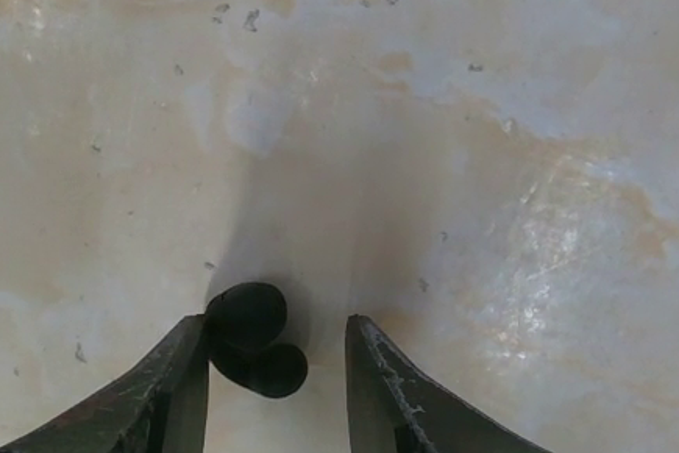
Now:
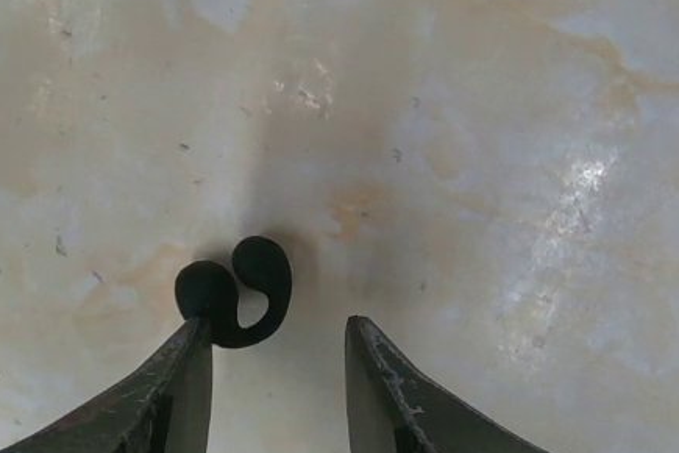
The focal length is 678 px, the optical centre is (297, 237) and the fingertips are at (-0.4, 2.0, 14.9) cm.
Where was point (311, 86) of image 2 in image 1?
[341, 214]
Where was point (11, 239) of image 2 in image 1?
[30, 343]
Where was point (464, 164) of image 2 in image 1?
[490, 298]
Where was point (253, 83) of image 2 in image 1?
[283, 208]
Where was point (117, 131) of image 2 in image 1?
[143, 246]
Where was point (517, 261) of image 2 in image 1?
[538, 392]
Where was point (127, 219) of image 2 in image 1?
[147, 330]
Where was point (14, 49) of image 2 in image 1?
[42, 161]
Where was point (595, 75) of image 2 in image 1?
[624, 220]
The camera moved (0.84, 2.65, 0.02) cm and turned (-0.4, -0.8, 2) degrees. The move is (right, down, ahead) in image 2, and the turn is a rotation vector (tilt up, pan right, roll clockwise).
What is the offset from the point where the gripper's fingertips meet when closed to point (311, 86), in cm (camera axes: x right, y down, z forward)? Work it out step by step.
Same point in image 1: (341, 214)
Lens distortion: small
Without the rotation = (341, 214) rotated by (0.4, 0.8, -2) degrees = (350, 208)
Parallax in y = 208 - 86 = 122 px
Pixels from centre = 208 - 237 = -29 px
Depth = (focal length × move down - pixels from centre × move ahead) / parallax = (678 × 2.65 - (-29) × 0.02) / 122 = (1796.7 - (-0.58)) / 122 = 1797.28 / 122 = 14.7 cm
Right of the camera = (x - centre x) × depth / focal length = (311 - 297) × 14.7 / 678 = 0.3 cm
Down from the camera = (y - centre y) × depth / focal length = (86 - 237) × 14.7 / 678 = -3.3 cm
From the fingertips = (right, down, depth) - fingertips = (0.3, -3.3, 14.7) - (-0.4, 2.0, 14.9) = (0.7, -5.3, -0.2) cm
Between the fingers? no
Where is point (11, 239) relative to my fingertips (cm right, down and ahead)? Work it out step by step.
Same point in image 1: (30, 343)
Lens distortion: small
Without the rotation = (30, 343) rotated by (0.4, 0.8, -2) degrees = (45, 347)
Parallax in y = 347 - 239 = 108 px
Pixels from centre = 347 - 237 = 110 px
Depth = (focal length × move down - pixels from centre × move ahead) / parallax = (678 × 2.65 - 110 × 0.02) / 108 = (1796.7 - 2.2) / 108 = 1794.5 / 108 = 16.6 cm
Right of the camera = (x - centre x) × depth / focal length = (11 - 297) × 16.6 / 678 = -7.0 cm
Down from the camera = (y - centre y) × depth / focal length = (239 - 237) × 16.6 / 678 = 0.0 cm
From the fingertips = (right, down, depth) - fingertips = (-7.0, 0.0, 16.6) - (-0.4, 2.0, 14.9) = (-6.6, -2.0, 1.7) cm
Between the fingers? no
